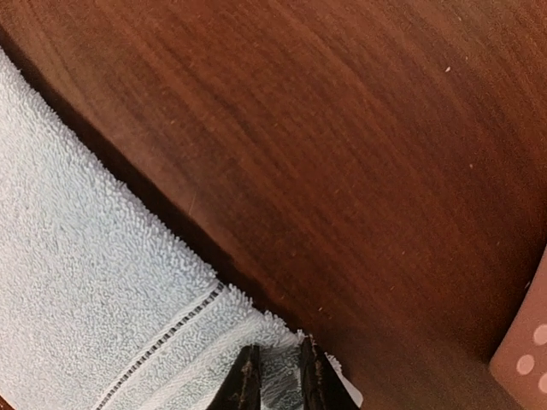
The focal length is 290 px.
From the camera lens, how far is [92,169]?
0.272 ft

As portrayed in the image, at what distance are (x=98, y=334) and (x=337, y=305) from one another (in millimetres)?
90

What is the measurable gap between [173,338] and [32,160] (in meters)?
0.083

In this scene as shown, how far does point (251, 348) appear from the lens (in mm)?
88

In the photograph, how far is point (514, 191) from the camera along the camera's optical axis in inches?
3.74

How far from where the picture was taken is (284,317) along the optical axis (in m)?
0.094

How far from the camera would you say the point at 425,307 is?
97 millimetres

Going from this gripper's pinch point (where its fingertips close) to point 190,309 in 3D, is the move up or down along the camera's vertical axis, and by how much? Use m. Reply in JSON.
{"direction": "up", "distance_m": 0.019}

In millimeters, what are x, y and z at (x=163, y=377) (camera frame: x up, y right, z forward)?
(-66, -43, 90)

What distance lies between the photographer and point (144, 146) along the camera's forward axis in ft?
0.283

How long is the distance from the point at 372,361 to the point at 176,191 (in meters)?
0.096

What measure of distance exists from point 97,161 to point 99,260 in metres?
0.033

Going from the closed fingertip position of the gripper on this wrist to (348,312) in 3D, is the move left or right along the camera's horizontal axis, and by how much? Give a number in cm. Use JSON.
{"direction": "right", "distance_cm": 2.3}

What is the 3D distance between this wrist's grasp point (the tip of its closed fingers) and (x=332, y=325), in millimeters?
21

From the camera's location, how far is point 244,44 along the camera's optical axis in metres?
0.085

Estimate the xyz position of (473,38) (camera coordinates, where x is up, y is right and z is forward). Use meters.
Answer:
(0.069, 0.082, 0.088)

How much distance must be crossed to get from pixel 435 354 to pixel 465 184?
72 mm

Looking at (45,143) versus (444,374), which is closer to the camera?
(45,143)

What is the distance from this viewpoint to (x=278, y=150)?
0.089 metres

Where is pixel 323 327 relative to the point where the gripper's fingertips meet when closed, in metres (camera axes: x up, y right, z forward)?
(0.011, 0.015, 0.003)

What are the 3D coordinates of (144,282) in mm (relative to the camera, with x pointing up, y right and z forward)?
(-26, -44, 87)

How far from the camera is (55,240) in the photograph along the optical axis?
0.083 metres

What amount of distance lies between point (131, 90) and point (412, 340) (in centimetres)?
13.9
